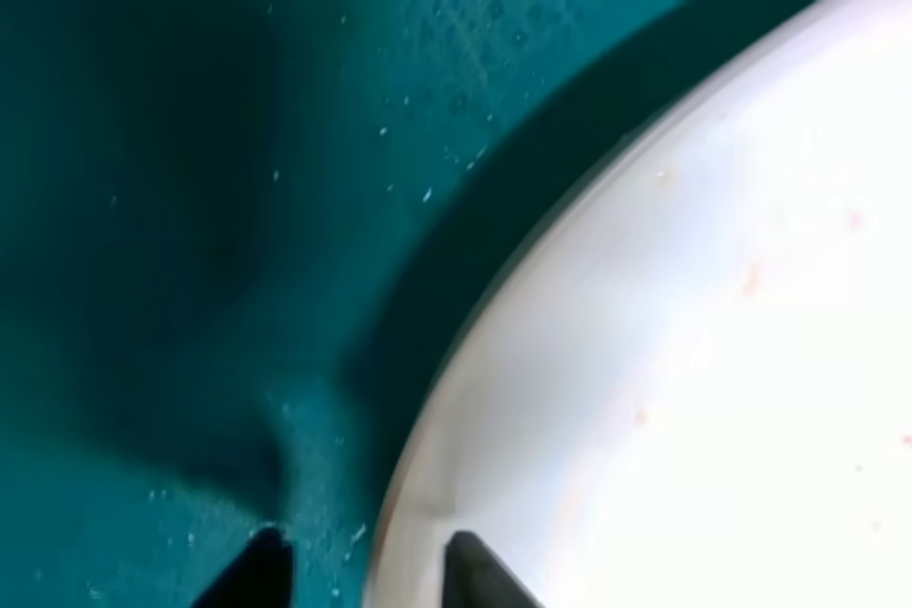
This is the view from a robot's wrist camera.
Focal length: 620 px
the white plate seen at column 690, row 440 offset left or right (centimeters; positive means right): 5.4
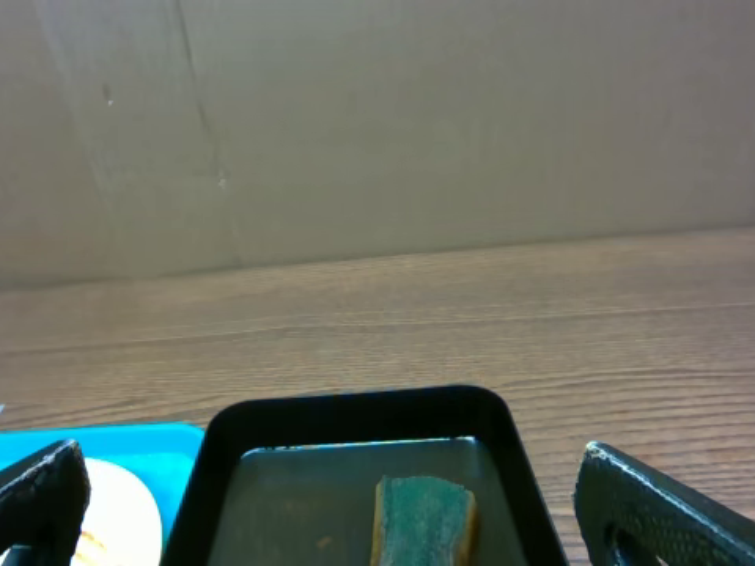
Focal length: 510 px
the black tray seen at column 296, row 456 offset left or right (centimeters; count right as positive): -2.3
